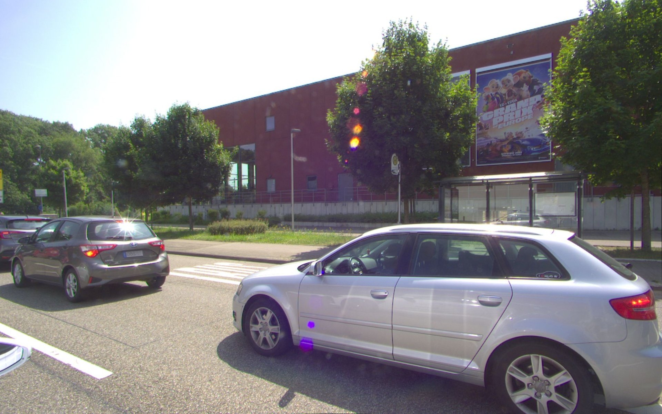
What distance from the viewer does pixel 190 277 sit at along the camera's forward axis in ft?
27.8

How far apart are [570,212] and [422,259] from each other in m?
11.0

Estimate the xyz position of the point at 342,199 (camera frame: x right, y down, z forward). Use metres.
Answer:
(0.99, -1.12, 28.93)

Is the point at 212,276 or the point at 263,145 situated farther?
the point at 263,145

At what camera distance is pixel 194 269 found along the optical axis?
980 cm

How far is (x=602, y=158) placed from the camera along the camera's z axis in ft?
31.6

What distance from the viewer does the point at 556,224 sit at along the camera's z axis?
769 inches

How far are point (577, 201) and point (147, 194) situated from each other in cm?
2604

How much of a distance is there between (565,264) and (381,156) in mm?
10081

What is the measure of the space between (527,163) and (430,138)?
1296cm

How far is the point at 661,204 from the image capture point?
17.2m

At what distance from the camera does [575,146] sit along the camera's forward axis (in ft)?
31.9

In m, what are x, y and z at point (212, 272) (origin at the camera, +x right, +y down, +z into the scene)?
(-3.30, 1.57, 9.42)

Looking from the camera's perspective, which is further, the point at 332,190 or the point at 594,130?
the point at 332,190

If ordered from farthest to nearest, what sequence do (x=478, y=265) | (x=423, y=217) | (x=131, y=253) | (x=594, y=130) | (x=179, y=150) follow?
1. (x=423, y=217)
2. (x=179, y=150)
3. (x=594, y=130)
4. (x=131, y=253)
5. (x=478, y=265)

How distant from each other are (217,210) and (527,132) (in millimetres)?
25678

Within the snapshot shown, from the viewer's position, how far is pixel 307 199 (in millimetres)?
30772

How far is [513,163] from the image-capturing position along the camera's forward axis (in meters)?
22.1

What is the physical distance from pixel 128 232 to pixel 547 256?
8.05 m

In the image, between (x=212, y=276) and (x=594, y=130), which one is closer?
(x=212, y=276)

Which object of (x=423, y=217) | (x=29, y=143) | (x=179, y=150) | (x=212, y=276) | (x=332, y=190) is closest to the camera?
(x=212, y=276)

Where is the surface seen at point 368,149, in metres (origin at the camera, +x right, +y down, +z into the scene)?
(1.34, -2.18, 12.11)

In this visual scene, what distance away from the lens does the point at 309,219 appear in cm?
2734
